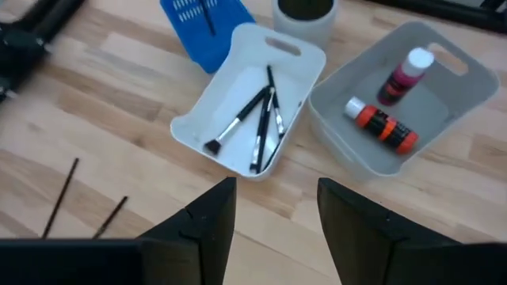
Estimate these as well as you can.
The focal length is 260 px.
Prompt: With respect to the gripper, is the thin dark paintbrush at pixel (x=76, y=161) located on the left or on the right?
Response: left

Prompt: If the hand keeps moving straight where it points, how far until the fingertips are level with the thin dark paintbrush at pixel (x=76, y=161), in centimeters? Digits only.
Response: 27.8

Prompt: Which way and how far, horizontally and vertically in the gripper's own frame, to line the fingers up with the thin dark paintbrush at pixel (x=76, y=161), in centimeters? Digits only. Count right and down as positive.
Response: (-29.6, 11.4)

